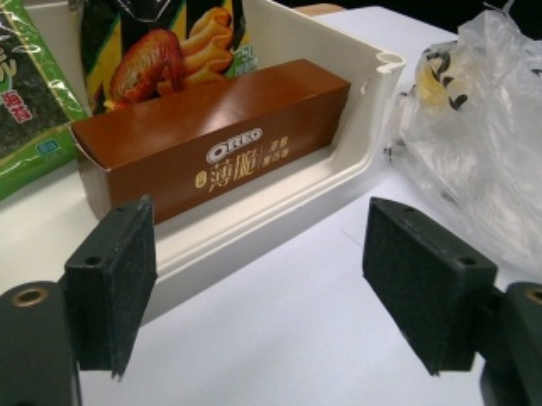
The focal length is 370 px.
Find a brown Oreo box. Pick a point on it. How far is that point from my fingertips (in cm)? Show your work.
Where the fingertips would meet: at (256, 224), depth ≈ 11.2 cm
Brown Oreo box: at (175, 148), depth ≈ 19.1 cm
Ahead = object depth − fingertip depth = 19.1 − 11.2 = 7.9 cm
Right of the fingertips ≈ -3.5 cm
Down from the fingertips ≈ -3.5 cm
Distance = √(ahead² + right² + down²) = √(7.9² + (-3.5)² + (-3.5)²) = 9.3 cm
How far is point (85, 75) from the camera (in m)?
0.246
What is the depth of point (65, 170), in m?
0.250
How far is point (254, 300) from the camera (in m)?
0.192
